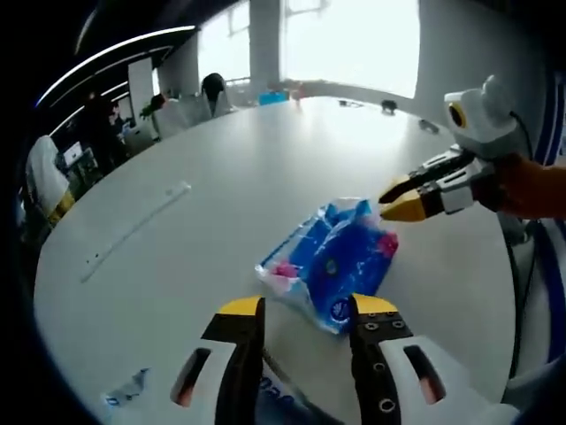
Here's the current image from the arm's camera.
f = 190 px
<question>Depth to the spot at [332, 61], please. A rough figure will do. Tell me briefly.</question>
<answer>Approximately 162 cm.</answer>
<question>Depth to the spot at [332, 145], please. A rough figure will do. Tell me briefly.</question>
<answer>Approximately 44 cm.</answer>
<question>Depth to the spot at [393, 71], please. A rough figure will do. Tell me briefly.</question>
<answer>Approximately 135 cm.</answer>
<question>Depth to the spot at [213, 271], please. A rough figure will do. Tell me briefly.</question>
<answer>Approximately 18 cm.</answer>
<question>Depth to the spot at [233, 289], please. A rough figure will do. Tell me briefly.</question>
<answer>Approximately 17 cm.</answer>
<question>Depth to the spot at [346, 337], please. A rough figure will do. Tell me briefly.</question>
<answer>Approximately 13 cm.</answer>
